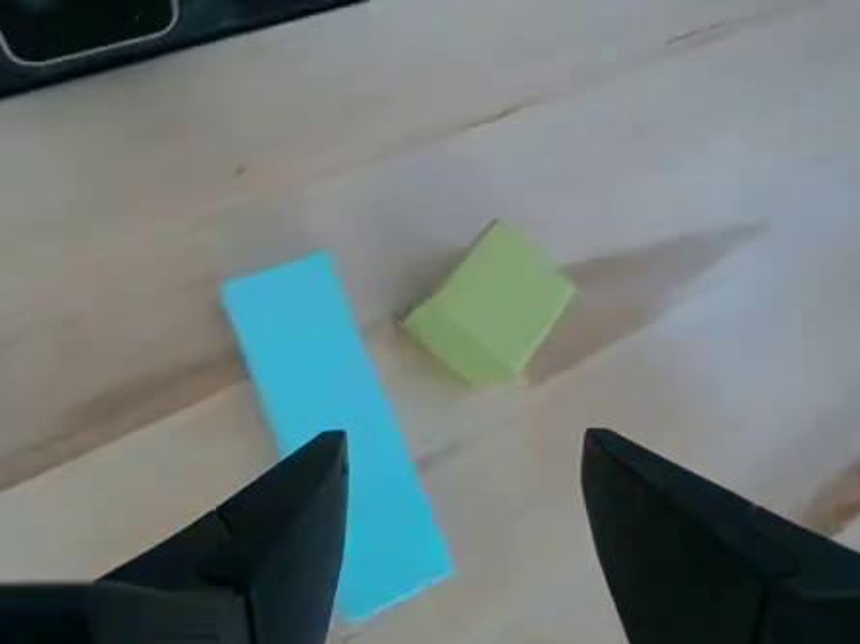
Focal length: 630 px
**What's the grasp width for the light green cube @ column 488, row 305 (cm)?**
2.9

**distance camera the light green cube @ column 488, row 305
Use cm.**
15.9

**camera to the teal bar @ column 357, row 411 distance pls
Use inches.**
6.2

